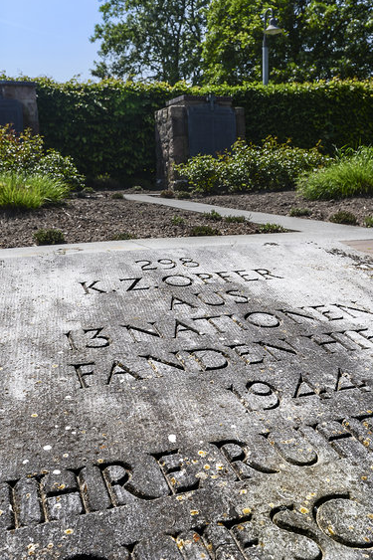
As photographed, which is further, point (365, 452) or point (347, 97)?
point (347, 97)

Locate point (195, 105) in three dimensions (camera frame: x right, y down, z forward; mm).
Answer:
(164, -3282, 9590)

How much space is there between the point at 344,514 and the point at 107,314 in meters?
1.10

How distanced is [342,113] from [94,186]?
6.03m

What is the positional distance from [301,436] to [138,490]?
0.48m

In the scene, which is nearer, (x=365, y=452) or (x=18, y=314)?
(x=365, y=452)

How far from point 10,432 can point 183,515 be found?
511 millimetres

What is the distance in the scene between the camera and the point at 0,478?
1.32 m

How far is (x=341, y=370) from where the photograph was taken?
1.85 metres

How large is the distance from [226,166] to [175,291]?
21.4ft

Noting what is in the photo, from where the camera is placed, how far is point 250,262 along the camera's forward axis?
2773mm

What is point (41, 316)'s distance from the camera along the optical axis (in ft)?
6.74

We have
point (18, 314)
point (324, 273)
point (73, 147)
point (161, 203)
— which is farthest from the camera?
point (73, 147)

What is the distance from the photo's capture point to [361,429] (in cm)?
157

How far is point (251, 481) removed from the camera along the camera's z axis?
138 cm

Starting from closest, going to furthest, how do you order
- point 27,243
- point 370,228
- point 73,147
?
point 27,243 → point 370,228 → point 73,147

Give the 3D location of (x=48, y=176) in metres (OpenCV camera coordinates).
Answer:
(-1.83, -1.39, 6.83)

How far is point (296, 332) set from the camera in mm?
2077

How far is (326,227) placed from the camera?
488 centimetres

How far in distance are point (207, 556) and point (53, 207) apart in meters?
4.95

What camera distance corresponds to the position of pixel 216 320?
2.12 meters

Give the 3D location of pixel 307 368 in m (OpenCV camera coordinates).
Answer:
(0.40, 0.28, 1.85)

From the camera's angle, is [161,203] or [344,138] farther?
[344,138]
